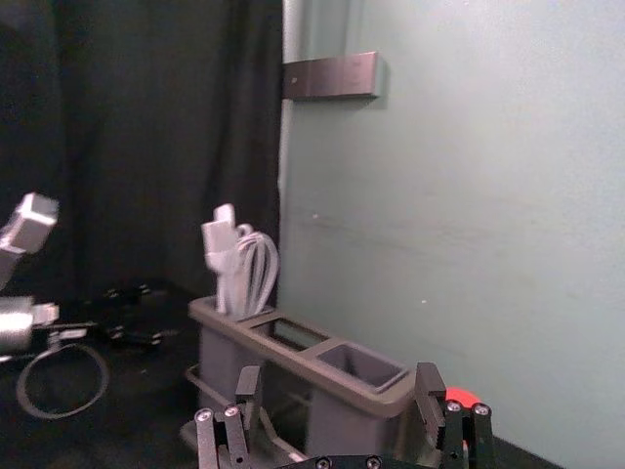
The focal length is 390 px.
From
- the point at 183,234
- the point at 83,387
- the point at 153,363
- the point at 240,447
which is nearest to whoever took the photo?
the point at 240,447

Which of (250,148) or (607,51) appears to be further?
(250,148)

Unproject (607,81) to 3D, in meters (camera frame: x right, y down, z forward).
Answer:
(0.465, -0.241, 0.598)

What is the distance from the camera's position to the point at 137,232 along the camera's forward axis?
2.886ft

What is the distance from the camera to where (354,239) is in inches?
36.22

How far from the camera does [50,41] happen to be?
0.694 metres

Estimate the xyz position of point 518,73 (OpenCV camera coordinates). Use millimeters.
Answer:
(364, -285, 673)

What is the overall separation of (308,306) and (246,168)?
395 millimetres

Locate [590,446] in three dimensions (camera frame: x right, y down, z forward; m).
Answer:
(0.480, 0.363, 0.658)

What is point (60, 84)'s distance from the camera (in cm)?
71.9

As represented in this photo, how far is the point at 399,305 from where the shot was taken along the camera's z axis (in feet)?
2.817

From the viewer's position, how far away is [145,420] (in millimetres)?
445

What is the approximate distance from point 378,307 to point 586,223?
0.440 m

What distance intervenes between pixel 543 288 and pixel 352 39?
660 mm

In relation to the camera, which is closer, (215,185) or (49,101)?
(49,101)

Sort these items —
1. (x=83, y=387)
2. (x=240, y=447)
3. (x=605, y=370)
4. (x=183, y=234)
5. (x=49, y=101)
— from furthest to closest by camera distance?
1. (x=183, y=234)
2. (x=49, y=101)
3. (x=605, y=370)
4. (x=83, y=387)
5. (x=240, y=447)

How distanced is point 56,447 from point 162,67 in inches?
28.58

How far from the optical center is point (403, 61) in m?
0.803

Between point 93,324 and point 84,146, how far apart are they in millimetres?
497

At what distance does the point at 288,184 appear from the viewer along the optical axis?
1035 mm

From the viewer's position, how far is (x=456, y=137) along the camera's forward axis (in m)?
0.750

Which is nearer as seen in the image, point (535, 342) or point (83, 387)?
point (83, 387)

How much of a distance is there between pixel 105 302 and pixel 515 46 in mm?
766
